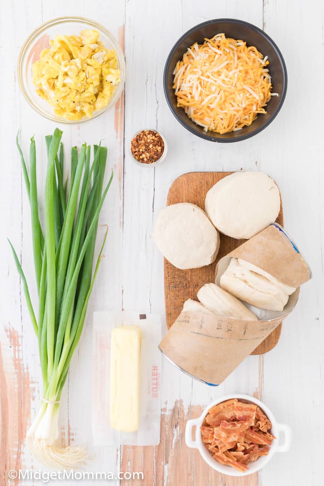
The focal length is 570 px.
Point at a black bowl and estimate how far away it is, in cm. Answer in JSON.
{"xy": [250, 39], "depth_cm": 64.6}
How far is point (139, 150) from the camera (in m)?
0.66
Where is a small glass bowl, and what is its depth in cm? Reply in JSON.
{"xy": [43, 43], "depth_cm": 66.6}
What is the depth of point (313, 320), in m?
0.69
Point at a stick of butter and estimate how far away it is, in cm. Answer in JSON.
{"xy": [124, 378], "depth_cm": 66.0}
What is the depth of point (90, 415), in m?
0.69
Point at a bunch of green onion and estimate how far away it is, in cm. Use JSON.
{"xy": [62, 276], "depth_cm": 65.2}
